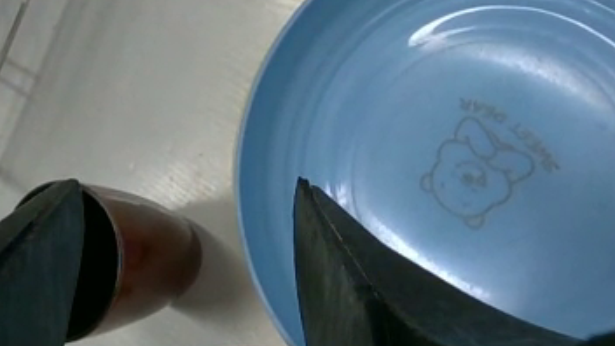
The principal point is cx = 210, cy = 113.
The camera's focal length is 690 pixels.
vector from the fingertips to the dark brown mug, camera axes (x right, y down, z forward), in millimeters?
-24, 43, 135
